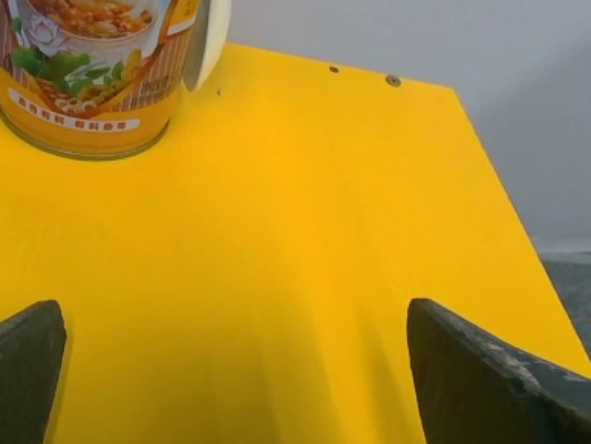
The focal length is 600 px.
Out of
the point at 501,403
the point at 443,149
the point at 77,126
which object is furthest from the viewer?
the point at 443,149

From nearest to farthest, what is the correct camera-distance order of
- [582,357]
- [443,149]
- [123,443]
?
[123,443]
[582,357]
[443,149]

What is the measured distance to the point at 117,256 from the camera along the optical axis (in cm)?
17.8

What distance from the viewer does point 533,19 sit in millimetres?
549

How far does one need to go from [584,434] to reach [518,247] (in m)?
0.182

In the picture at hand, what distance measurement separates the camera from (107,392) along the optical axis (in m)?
0.148

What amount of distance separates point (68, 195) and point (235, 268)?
0.059 metres

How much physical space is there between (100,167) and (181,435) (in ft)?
0.319

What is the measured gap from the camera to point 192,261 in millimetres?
187

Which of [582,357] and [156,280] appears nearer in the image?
[156,280]

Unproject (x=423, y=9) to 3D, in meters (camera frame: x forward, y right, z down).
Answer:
(0.518, 0.107, -0.179)

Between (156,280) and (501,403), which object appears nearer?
(501,403)

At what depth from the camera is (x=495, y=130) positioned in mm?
649

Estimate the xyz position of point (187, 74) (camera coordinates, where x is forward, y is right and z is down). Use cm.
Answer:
(22.4, -4.1, -5.6)

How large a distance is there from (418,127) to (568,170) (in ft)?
1.713

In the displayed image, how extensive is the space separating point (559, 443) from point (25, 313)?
109 mm

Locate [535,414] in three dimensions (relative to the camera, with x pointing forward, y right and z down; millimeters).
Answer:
(85, 33, 27)

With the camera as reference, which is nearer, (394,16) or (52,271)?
(52,271)

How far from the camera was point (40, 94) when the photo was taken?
180mm

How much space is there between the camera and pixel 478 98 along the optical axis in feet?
1.993

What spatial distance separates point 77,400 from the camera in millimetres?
144

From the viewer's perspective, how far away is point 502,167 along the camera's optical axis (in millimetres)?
699

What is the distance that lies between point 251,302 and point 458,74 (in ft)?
1.499
